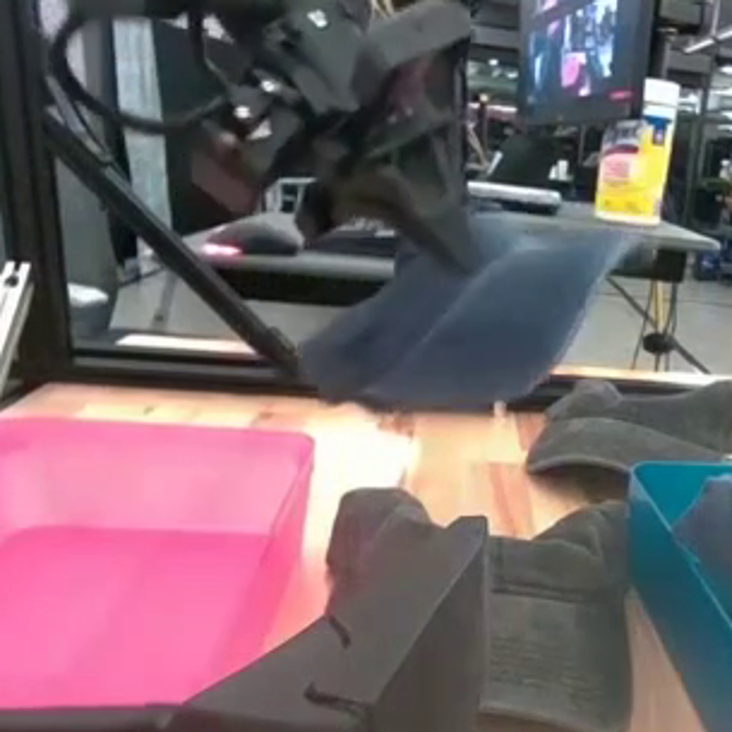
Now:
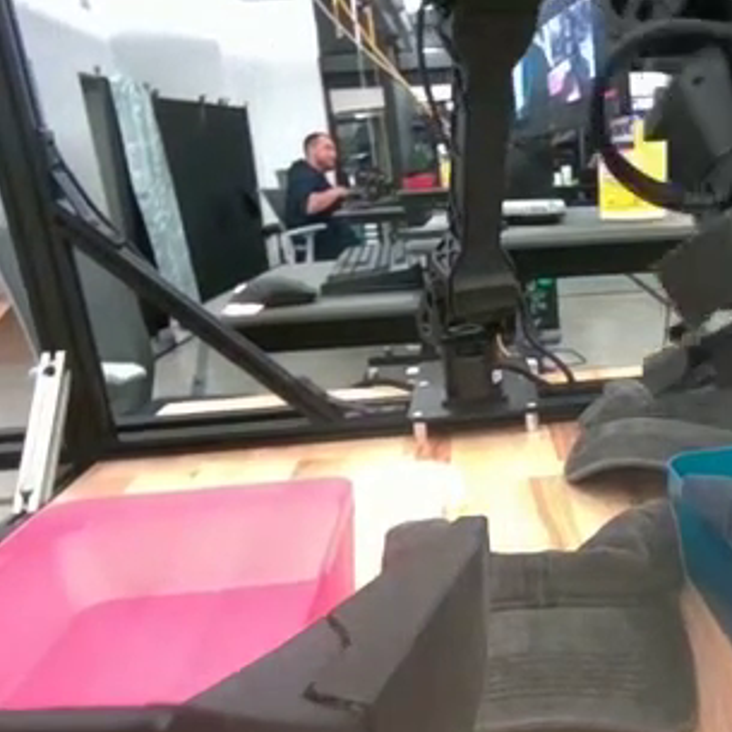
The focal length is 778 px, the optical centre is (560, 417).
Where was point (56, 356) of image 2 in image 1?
[21, 267]
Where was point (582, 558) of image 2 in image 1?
[535, 548]
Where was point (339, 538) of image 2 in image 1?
[294, 496]
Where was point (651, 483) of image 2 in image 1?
[610, 485]
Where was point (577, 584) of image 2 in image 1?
[528, 573]
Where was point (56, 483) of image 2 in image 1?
[2, 397]
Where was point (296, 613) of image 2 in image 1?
[243, 565]
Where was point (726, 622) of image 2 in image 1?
[664, 631]
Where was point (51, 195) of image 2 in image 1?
[40, 101]
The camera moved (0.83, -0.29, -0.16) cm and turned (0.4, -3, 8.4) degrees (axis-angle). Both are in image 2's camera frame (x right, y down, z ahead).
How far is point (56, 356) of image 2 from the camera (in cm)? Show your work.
Same point in image 1: (21, 267)
Lens distortion: small
Without the rotation = (21, 267) rotated by (-0.4, 3, -8.4) degrees = (65, 352)
Shift in x = 65 - 56 = 9 px, too small to triangulate
Estimated depth: about 69.9 cm
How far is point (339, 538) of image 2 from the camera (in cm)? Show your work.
Same point in image 1: (294, 496)
Lens distortion: small
Without the rotation = (294, 496) rotated by (-0.4, 3, -8.4) degrees = (353, 535)
Shift in x = 353 - 339 = 14 px
Pixels from centre = 353 - 560 = -207 px
Depth = (focal length * move right - pixels from centre * move ahead) / shift = (778 * 0.83 - (-207) * (-0.16)) / 14 = (645.74 - 33.12) / 14 = 612.62 / 14 = 43.8 cm
